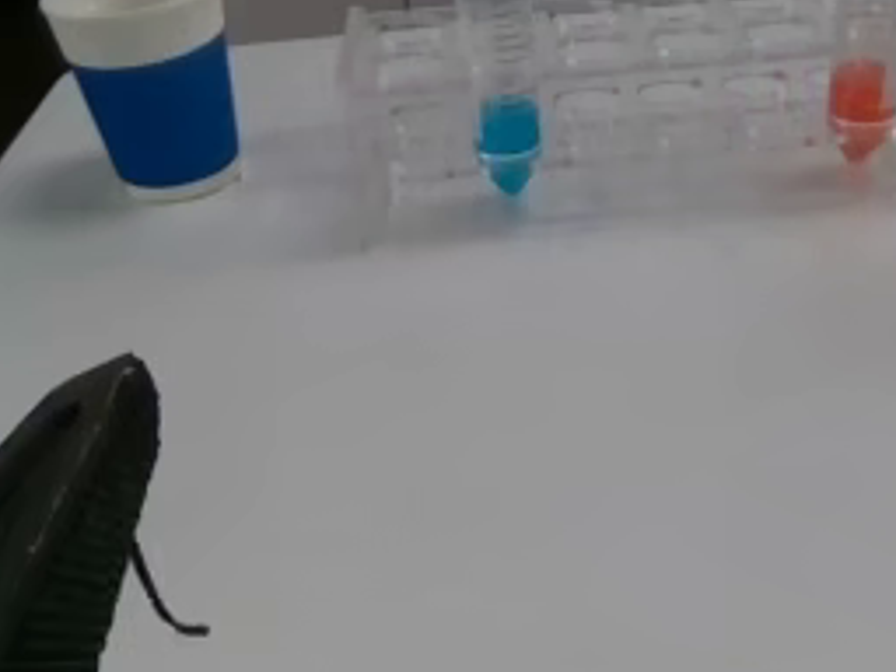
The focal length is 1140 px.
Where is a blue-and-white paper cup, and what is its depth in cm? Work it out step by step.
Pixel: (176, 134)
Edges: (83, 86), (229, 70)
Size in pixels = sqrt((229 - 83)^2 + (86 - 70)^2) = 147 px
Physical size: about 6.3 cm
Distance from the camera = focal length * physical size / size in pixels = 1140 * 6.3 / 147 = 48.9 cm
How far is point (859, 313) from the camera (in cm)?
41.0
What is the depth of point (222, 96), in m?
0.511
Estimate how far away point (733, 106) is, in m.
0.450
